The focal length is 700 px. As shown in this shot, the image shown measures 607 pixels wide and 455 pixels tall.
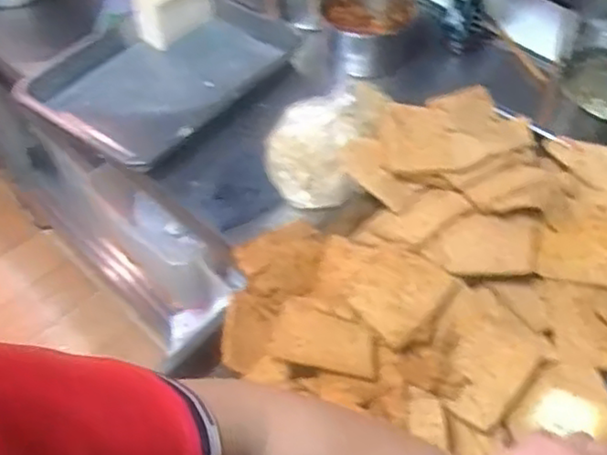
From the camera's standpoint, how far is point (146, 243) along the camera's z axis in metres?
1.419

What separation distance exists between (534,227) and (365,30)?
523 mm

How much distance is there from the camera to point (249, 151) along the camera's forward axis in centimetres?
105.0

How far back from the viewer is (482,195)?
2.749 ft

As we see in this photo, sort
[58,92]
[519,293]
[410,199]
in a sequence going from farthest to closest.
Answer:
[58,92] > [410,199] > [519,293]

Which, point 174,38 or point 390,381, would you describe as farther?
point 174,38

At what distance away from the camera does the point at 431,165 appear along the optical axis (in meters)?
0.847

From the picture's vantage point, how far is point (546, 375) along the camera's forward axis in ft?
2.307

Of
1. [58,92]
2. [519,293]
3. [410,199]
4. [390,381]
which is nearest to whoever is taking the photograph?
[390,381]

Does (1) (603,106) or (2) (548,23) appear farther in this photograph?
(2) (548,23)

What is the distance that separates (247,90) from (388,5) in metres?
0.281

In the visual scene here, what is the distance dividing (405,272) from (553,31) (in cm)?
73.2

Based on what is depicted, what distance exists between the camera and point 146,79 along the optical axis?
1222 millimetres

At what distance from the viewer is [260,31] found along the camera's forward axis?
122.9 cm

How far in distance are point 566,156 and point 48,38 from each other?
3.097 ft

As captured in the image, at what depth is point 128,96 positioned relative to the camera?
1.194 m

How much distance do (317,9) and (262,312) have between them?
703 mm

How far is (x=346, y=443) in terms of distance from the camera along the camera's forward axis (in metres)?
0.429

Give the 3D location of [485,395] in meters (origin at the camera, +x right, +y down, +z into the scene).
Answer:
(0.176, 0.162, 0.682)

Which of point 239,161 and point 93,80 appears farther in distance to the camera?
point 93,80

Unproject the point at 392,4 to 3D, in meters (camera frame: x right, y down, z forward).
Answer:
(0.147, -0.370, 1.179)

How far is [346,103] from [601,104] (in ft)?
1.416

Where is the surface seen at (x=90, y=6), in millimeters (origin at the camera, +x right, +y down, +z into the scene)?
(-387, -400, 1276)
